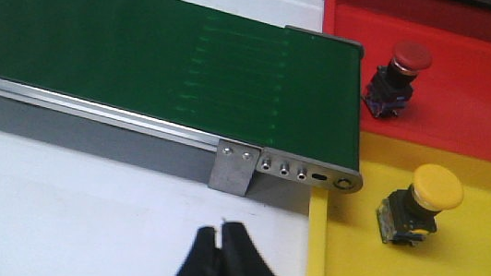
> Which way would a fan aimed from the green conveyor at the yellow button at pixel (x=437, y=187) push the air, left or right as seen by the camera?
right
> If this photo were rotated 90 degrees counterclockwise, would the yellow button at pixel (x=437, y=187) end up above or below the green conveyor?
above
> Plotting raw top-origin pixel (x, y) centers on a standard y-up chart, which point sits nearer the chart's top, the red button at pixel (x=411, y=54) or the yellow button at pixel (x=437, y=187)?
the yellow button
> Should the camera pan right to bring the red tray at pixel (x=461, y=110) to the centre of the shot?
yes
